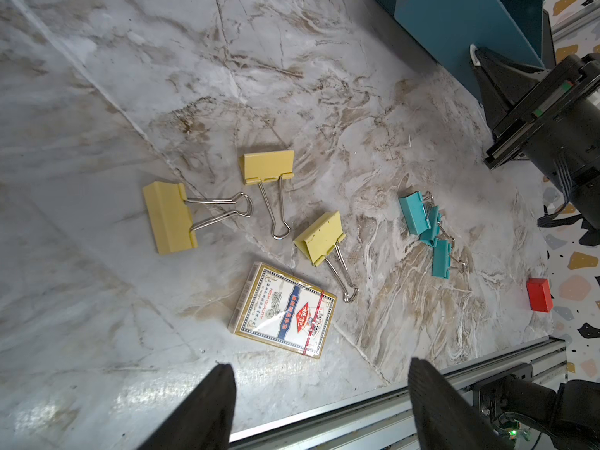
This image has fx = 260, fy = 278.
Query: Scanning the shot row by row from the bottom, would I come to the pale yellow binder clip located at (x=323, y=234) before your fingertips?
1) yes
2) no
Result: 2
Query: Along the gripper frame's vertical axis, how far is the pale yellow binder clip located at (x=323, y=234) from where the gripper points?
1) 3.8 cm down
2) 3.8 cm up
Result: 1
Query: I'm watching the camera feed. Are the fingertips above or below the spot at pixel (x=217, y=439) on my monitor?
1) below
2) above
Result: 2
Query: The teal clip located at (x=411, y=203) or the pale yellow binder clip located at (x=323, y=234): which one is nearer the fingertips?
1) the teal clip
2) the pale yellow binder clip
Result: 2
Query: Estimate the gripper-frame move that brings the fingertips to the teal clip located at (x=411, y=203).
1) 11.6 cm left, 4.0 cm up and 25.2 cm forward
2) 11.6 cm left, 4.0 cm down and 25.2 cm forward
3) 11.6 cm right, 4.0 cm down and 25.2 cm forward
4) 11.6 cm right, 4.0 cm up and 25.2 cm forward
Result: 3
